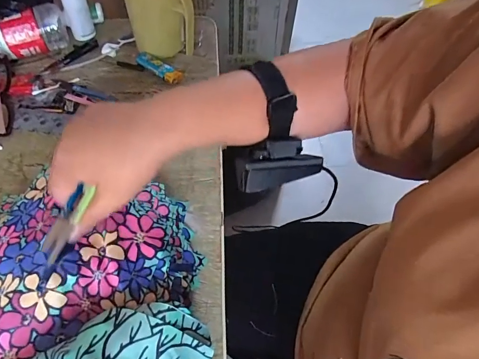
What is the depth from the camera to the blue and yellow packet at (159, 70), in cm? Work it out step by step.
Edges: (136, 55), (181, 81)
True span parallel to the image plane ~ 7.5 cm
Span in pixels = sqrt((181 - 136)**2 + (81 - 55)**2) = 52 px
Focal length ~ 340 px
Depth = focal length * true span / span in pixels = 340 * 7.5 / 52 = 49.0 cm
